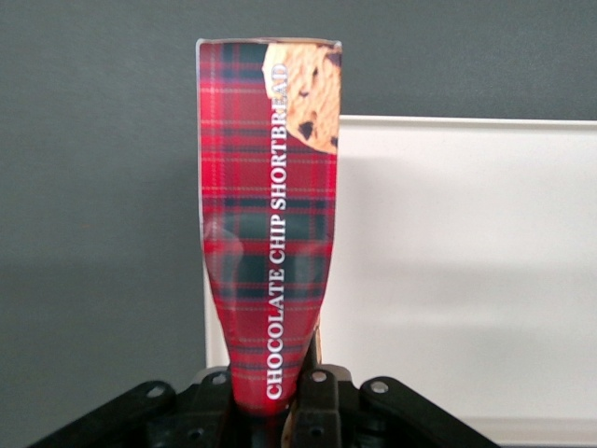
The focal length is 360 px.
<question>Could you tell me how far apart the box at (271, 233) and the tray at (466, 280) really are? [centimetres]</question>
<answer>about 25.6 cm</answer>
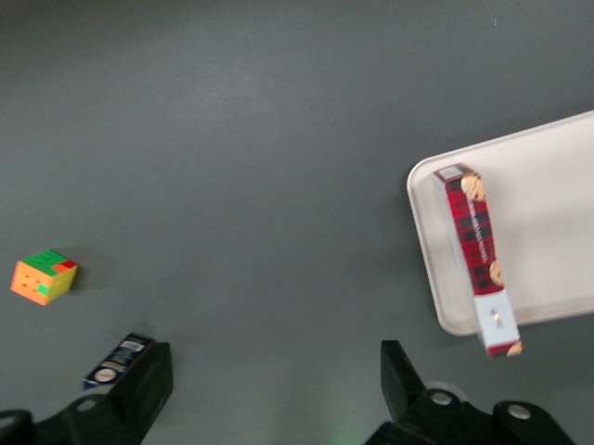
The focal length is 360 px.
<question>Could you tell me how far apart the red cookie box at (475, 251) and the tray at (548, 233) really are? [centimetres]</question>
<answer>about 15.4 cm</answer>
